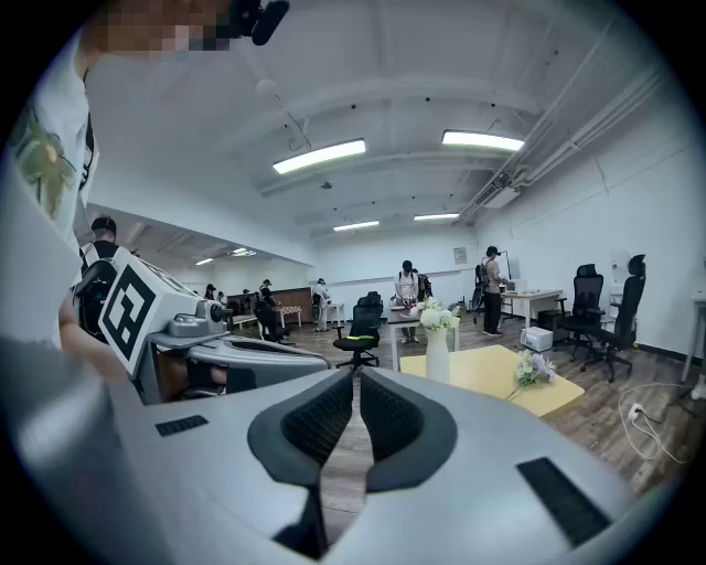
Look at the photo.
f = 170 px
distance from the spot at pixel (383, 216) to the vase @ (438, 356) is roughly 5.4 m
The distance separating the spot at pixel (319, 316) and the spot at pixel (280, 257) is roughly 2.1 m.
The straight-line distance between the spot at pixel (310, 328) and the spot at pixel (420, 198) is 5.5 m.
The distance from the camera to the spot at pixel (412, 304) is 3.2 m.
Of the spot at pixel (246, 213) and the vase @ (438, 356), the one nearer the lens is the vase @ (438, 356).
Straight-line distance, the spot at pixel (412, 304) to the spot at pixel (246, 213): 3.9 m.
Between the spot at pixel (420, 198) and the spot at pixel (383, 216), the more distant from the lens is the spot at pixel (383, 216).
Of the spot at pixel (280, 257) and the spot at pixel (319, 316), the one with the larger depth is the spot at pixel (319, 316).
